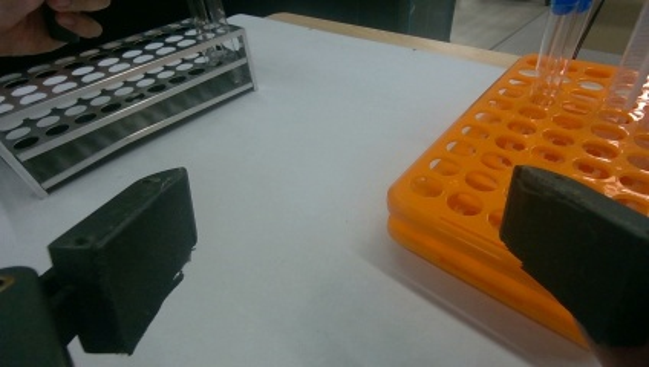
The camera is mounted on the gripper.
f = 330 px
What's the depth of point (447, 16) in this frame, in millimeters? 1843 mm
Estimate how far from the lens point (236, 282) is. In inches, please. 8.1 in
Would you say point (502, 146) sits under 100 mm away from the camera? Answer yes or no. no
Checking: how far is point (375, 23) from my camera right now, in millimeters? 1454 mm
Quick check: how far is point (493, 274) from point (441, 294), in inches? 1.4 in
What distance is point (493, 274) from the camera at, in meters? 0.166 m
